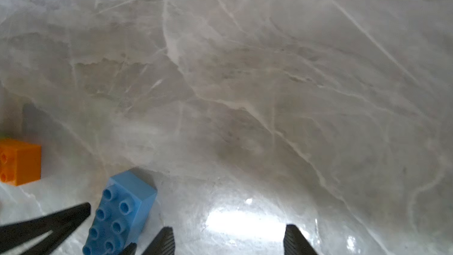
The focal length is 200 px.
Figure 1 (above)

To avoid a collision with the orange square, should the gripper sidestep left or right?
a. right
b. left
a.

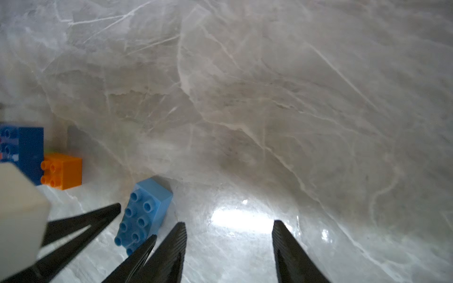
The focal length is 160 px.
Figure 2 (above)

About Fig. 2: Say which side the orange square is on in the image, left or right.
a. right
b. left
b.

